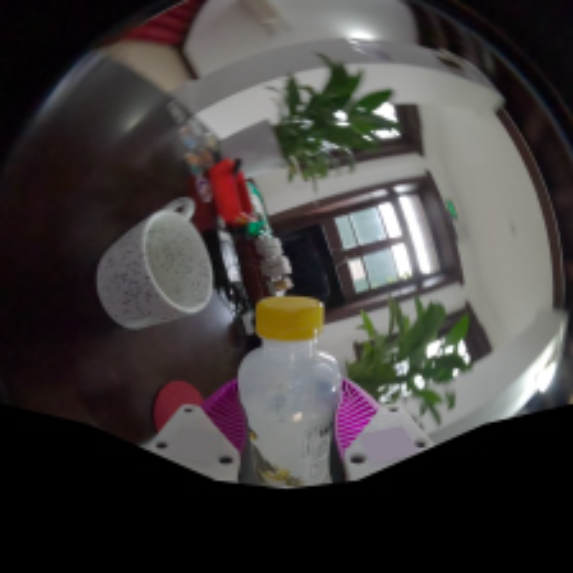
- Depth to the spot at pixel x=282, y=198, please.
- About 3.16 metres
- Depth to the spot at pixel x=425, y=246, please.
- About 3.07 metres
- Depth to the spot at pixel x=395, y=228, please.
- About 3.17 metres
